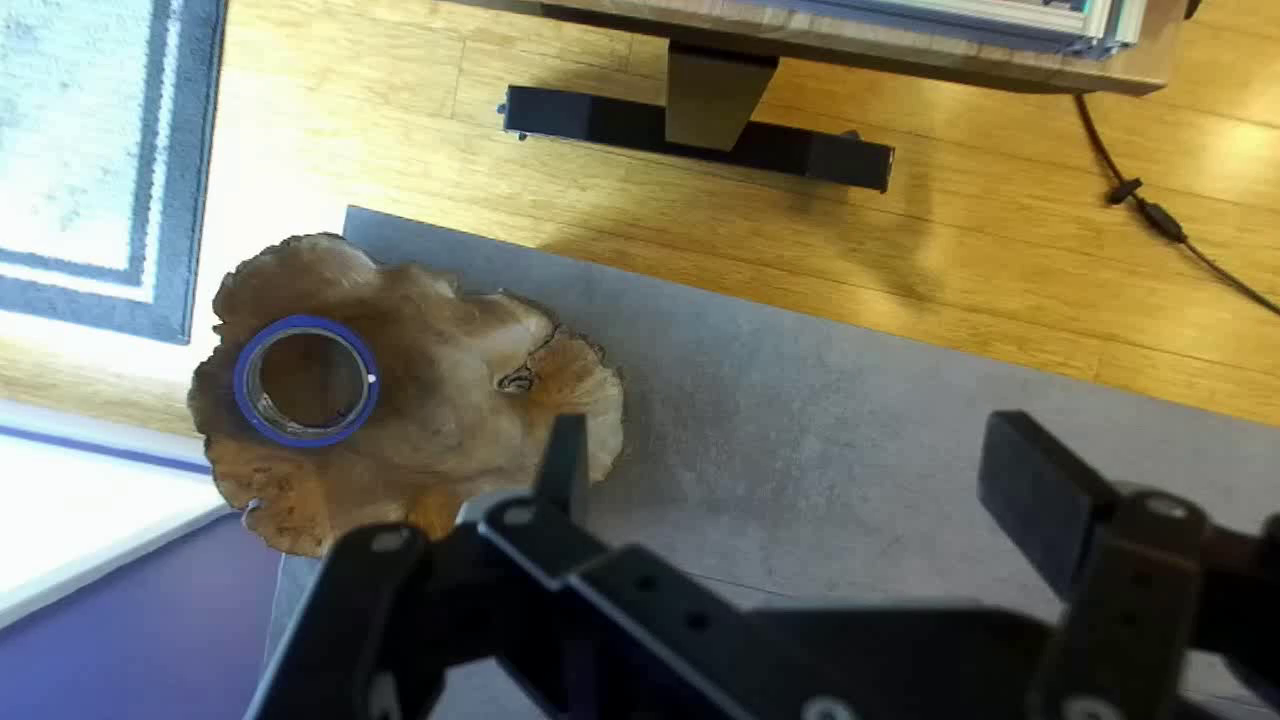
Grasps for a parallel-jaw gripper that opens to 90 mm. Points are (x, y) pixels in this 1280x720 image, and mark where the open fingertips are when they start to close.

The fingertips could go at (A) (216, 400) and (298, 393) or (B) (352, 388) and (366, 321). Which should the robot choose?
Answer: A

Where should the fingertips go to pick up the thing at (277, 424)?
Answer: [[323, 409], [338, 454]]

